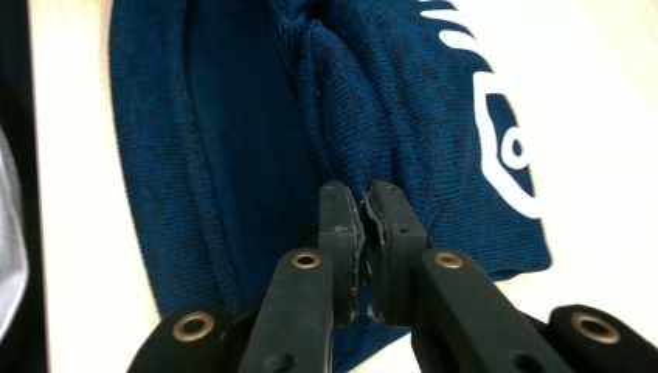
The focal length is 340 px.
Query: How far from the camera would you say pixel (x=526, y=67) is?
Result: approx. 0.249 m
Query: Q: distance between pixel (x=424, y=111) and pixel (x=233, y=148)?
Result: approx. 0.095 m
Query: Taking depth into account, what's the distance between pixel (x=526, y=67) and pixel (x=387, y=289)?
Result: approx. 0.244 m
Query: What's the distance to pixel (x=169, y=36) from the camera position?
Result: approx. 0.183 m
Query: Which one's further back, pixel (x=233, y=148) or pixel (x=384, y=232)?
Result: pixel (x=233, y=148)
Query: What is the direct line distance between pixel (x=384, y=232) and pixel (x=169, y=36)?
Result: approx. 0.170 m
